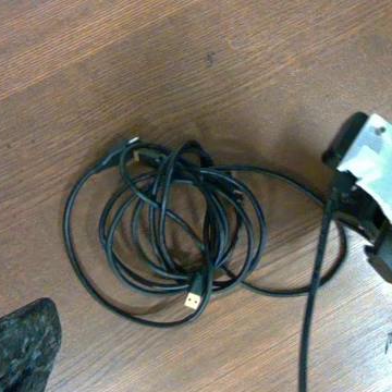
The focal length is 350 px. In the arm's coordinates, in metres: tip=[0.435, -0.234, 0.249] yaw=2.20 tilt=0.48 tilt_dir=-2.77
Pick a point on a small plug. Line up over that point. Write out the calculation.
Small plug: pixel (195, 296)
Spot straight below the gripper: (200, 231)
Gap right in the picture ≈ -0.005 m
Gap up in the picture ≈ -0.061 m
Picture right, in the arm's axes = (cos(yaw), sin(yaw)) = (cos(2.20), sin(2.20)) = (-0.589, 0.808)
Picture up, in the arm's axes = (-sin(yaw), cos(yaw)) = (-0.808, -0.589)
Move = gap right × picture right + gap up × picture up = -0.005 × (-0.589, 0.808) + (-0.061) × (-0.808, -0.589) = (0.052, 0.032) m
Goal = tip + move = (0.435, -0.234) + (0.052, 0.032) = (0.487, -0.202) m
Distance to move = √(0.052² + 0.032²) = 0.061 m
Lined up before moving (within 0.02 m)? 0.061 ≥ 0.02, so no
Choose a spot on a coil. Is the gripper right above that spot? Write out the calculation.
Coil: pixel (163, 235)
Spot straight below the gripper: (200, 231)
Gap right in the picture ≈ -0.035 m
Gap up in the picture ≈ -0.003 m
Picture right, in the arm's axes = (cos(yaw), sin(yaw)) = (cos(2.20), sin(2.20)) = (-0.589, 0.808)
Picture up, in the arm's axes = (-sin(yaw), cos(yaw)) = (-0.808, -0.589)
Move = gap right × picture right + gap up × picture up = -0.035 × (-0.589, 0.808) + (-0.003) × (-0.808, -0.589) = (0.023, -0.027) m
Goal = tip + move = (0.435, -0.234) + (0.023, -0.027) = (0.458, -0.261) m
Distance to move = √(0.023² + (-0.027)²) = 0.035 m
Lined up (within 0.02 m)? 0.035 ≥ 0.02, so no
